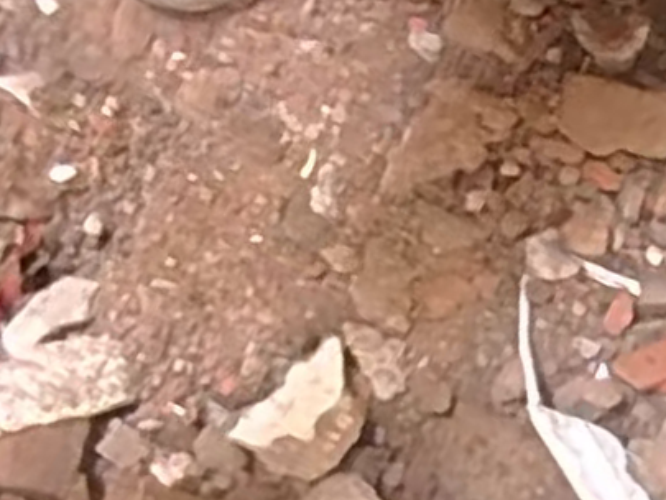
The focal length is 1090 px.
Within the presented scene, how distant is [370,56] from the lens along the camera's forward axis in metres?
0.561

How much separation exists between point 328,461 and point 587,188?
0.599 feet

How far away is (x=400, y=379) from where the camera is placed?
50.4 cm

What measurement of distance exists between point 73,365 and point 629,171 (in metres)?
0.281

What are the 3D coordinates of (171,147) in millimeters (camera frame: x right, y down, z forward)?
(-78, -50, 541)

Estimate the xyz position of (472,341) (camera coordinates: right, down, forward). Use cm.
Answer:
(6.5, 4.3, 50.6)

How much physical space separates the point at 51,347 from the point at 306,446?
0.417ft

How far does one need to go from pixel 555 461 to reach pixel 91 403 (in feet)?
0.694

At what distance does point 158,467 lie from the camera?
1.670 feet

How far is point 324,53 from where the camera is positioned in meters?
0.563

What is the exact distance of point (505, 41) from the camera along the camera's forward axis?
0.552 metres

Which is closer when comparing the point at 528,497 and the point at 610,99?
the point at 528,497

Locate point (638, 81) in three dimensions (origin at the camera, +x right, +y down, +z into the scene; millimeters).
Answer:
(155, -85, 541)

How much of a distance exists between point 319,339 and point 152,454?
9.3 cm

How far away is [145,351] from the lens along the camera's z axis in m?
0.522

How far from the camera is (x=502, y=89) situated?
550 mm

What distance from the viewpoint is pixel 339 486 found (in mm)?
489

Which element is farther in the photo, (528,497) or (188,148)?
(188,148)

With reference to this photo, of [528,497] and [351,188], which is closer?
[528,497]

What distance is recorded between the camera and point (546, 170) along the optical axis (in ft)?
1.749
